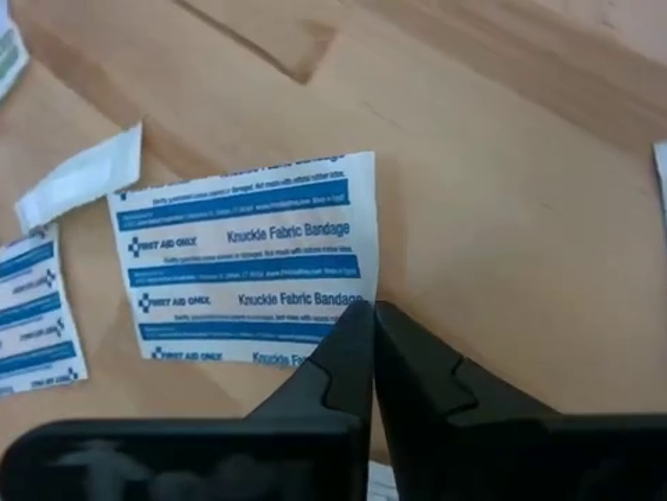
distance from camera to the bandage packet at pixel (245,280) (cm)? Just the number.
13.1

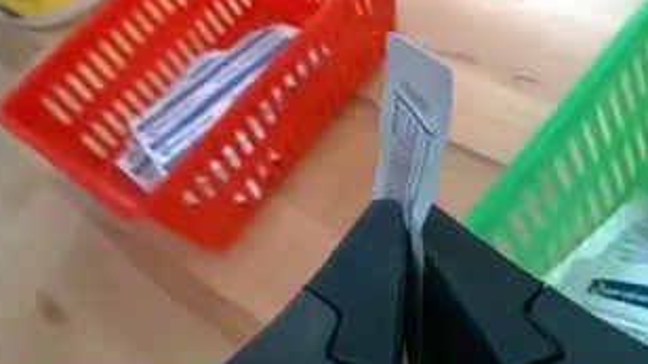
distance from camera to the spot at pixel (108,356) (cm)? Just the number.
26.9

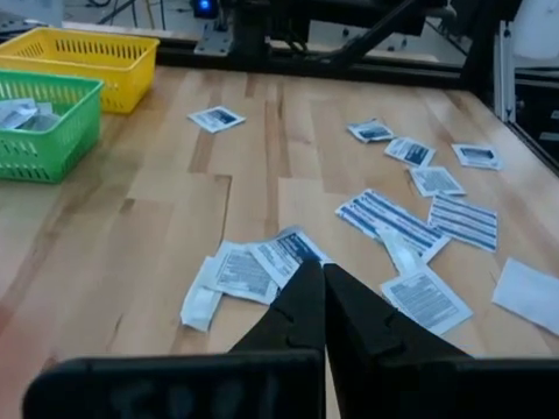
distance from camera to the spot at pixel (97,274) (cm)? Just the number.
26.1

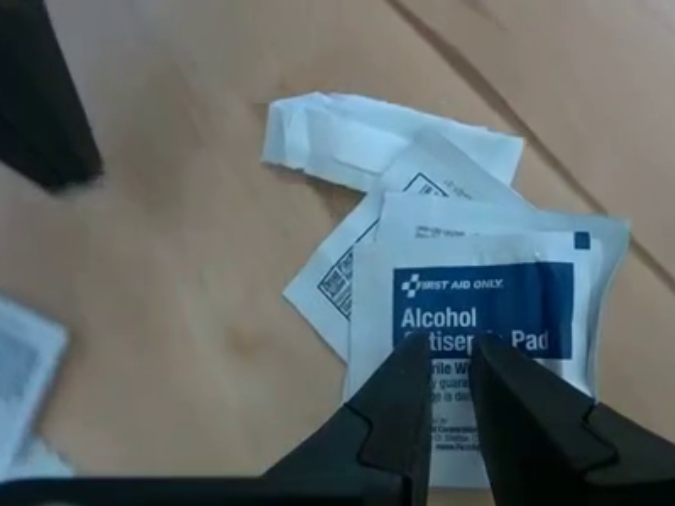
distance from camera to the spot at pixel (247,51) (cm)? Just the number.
14.1

